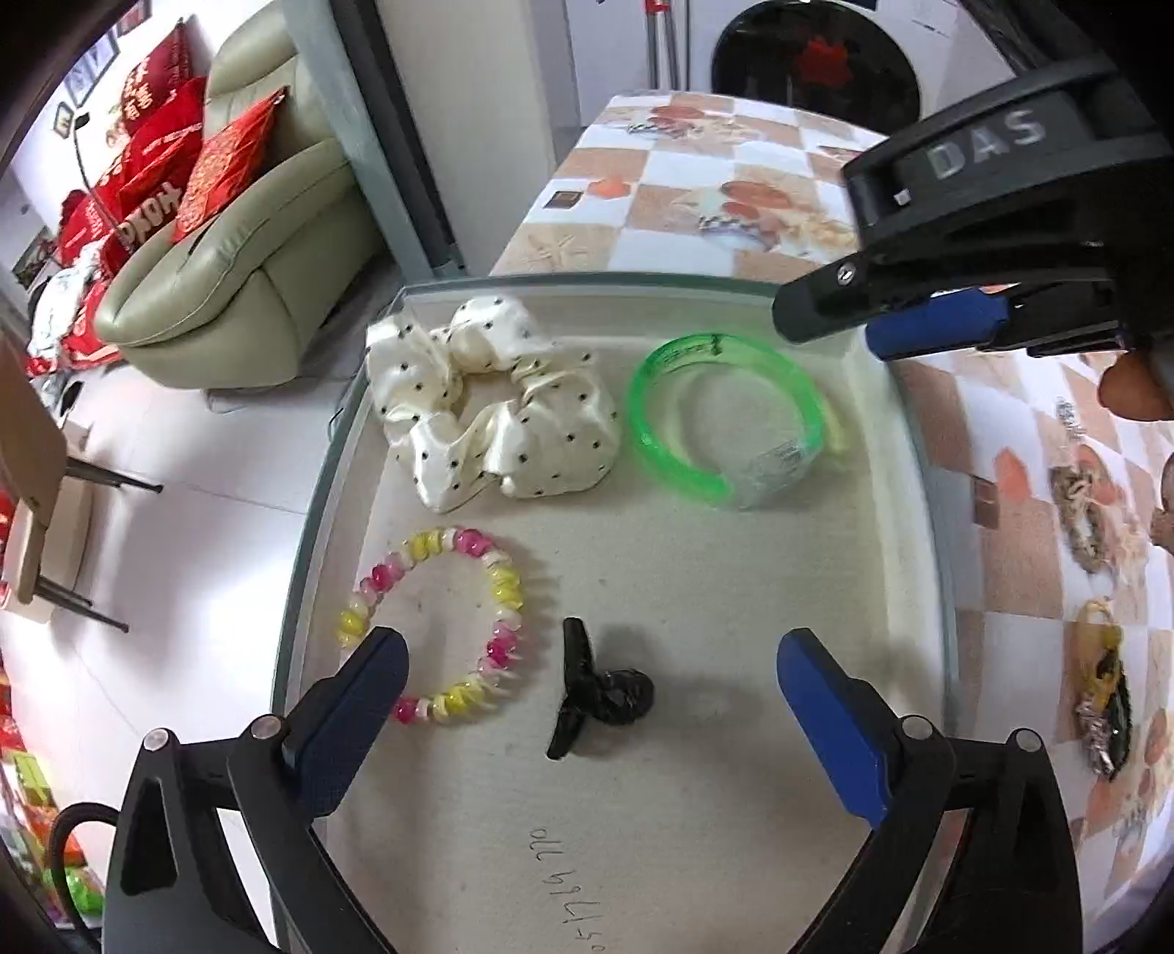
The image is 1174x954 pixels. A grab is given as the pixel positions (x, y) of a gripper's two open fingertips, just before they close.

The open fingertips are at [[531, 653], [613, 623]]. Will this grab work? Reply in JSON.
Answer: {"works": true}

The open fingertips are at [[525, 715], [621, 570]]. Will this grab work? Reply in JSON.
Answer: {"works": false, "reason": "slips"}

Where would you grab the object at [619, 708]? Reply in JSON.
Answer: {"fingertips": [[569, 567], [597, 806]]}

